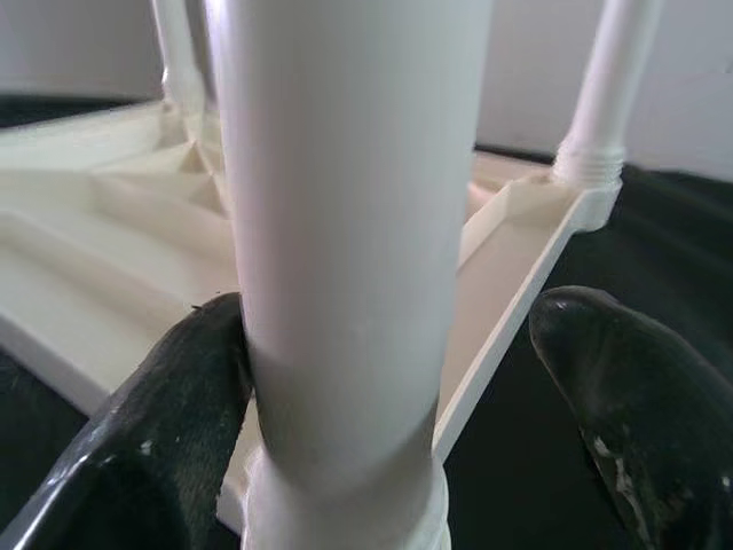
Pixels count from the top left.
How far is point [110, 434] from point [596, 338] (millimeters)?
Approximately 75 mm
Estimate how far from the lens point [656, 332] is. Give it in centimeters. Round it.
Approximately 7 cm
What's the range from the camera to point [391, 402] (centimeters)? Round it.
Approximately 7 cm
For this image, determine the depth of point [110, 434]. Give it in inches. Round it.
Approximately 2 in
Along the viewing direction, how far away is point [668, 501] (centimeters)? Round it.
Approximately 6 cm
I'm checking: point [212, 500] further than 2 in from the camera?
Yes
